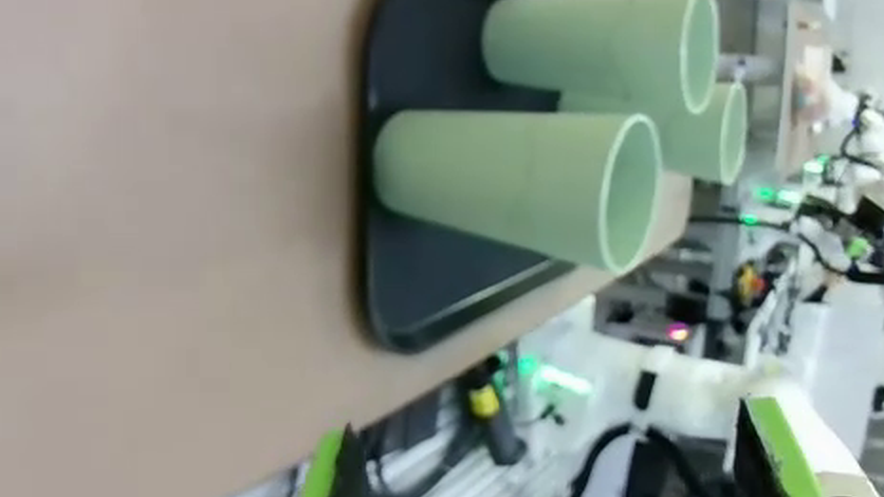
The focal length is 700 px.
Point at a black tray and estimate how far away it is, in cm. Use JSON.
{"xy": [433, 279], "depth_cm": 48.9}
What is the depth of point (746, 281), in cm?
233.7
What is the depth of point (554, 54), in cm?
47.9
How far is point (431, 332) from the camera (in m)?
0.485
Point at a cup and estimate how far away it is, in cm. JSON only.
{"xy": [554, 184], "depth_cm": 35.1}
